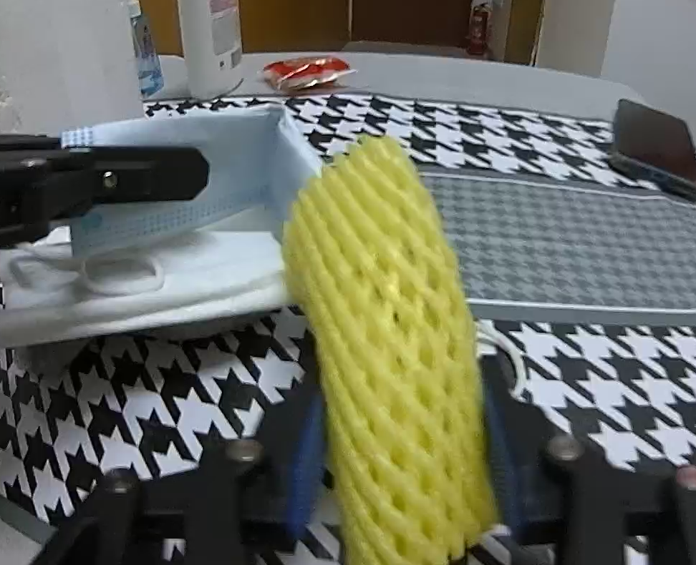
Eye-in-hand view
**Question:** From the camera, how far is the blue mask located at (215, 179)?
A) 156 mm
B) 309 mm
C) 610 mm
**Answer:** A) 156 mm

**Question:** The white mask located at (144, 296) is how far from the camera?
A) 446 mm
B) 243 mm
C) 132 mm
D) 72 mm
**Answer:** C) 132 mm

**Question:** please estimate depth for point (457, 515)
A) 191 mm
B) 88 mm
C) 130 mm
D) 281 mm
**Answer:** B) 88 mm

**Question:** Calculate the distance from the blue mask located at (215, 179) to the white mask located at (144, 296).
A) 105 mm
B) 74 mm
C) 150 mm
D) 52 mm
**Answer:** D) 52 mm

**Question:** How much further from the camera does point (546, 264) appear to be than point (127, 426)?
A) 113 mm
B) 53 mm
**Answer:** B) 53 mm

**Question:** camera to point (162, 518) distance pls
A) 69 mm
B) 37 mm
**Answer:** A) 69 mm

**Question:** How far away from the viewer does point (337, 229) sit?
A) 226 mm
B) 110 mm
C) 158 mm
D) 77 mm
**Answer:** B) 110 mm

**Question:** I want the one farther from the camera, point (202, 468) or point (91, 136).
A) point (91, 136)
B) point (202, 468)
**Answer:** A) point (91, 136)

